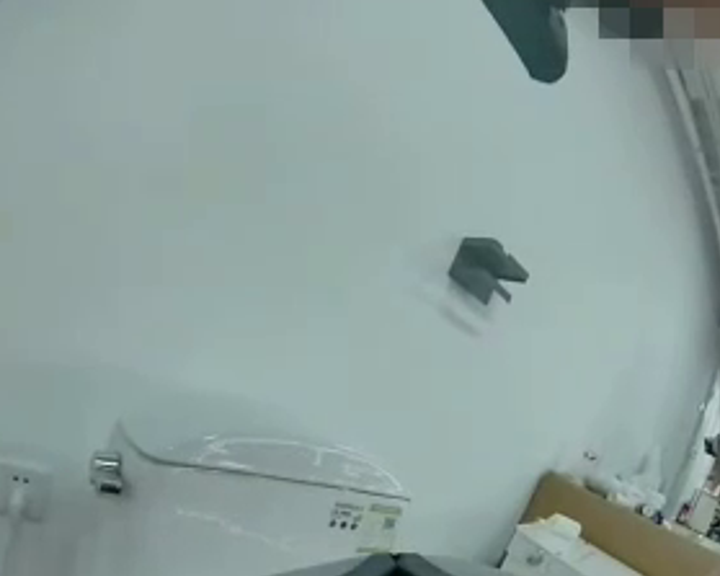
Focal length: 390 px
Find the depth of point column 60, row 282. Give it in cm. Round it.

49 cm.

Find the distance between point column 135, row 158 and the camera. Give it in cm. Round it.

53 cm.

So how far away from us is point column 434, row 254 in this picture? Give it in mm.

852 mm.

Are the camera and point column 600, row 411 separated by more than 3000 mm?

No.

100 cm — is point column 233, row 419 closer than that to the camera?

Yes.

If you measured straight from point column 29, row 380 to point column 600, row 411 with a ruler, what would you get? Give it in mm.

1879 mm.

